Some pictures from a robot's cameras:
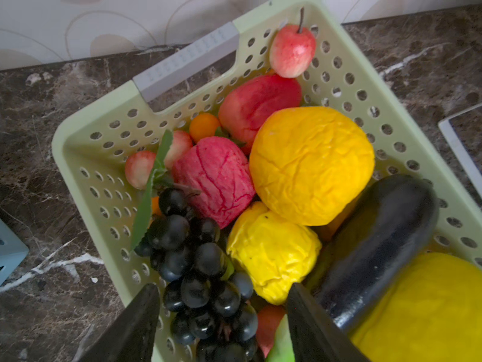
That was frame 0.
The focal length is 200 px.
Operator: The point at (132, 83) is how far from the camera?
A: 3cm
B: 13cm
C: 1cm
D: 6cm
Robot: B
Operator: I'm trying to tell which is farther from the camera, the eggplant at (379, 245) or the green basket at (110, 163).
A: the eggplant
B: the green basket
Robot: B
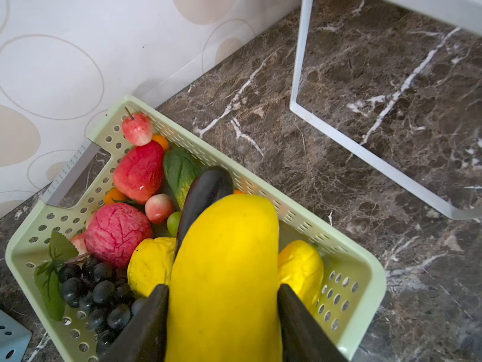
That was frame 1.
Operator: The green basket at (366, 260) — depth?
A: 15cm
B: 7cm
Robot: A
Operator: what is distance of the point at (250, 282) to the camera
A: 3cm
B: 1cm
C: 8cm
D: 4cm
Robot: C
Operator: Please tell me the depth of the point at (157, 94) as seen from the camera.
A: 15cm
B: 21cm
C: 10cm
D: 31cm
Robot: D
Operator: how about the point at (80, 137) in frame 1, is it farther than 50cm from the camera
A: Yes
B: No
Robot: B
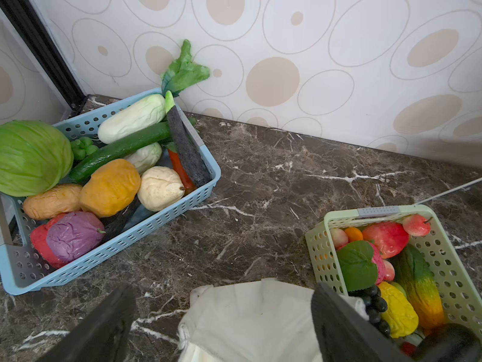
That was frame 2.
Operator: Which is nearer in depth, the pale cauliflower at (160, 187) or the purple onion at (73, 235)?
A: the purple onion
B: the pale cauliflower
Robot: A
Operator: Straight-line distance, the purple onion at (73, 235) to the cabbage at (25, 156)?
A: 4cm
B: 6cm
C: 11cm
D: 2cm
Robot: C
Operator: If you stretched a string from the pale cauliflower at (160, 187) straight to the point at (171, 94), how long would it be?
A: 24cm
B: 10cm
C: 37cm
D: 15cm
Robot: D
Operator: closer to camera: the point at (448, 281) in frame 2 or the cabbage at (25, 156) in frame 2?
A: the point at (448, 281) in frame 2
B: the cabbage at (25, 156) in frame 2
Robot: B
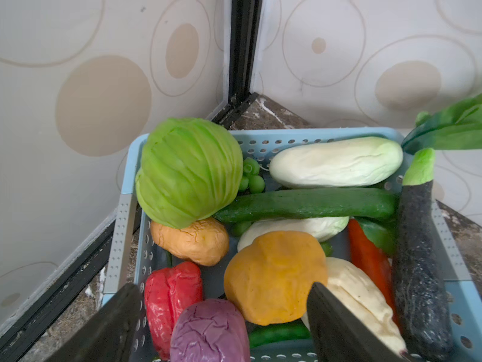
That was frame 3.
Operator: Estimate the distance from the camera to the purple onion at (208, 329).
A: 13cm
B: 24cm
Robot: A
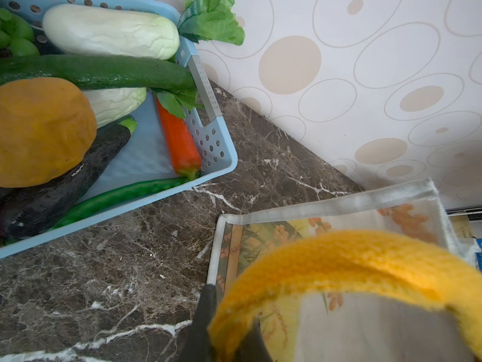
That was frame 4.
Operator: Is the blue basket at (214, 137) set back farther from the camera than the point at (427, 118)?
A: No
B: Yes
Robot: A
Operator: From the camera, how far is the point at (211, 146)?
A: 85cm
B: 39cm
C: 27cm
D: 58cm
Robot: C
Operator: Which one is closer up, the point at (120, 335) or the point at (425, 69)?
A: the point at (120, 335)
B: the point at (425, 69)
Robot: A
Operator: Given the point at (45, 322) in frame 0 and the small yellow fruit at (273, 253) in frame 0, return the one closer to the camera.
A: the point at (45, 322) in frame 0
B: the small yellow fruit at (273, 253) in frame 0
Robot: B
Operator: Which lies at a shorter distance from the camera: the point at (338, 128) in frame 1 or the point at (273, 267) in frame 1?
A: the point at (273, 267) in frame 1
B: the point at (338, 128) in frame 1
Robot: A
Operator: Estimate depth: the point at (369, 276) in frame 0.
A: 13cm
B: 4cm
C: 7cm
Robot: A
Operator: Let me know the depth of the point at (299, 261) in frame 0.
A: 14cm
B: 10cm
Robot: A
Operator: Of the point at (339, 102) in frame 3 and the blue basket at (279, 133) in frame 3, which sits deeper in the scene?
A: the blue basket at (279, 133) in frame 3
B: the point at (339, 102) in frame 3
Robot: B
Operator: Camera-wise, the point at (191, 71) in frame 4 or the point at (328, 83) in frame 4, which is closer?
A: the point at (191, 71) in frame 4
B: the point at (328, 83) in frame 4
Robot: A
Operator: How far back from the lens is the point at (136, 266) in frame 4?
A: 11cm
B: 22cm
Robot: B
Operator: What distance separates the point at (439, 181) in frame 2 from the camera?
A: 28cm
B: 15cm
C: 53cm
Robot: C
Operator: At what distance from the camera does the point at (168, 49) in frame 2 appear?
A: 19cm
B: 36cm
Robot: B
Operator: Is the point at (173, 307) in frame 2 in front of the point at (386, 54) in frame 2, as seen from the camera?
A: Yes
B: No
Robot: A
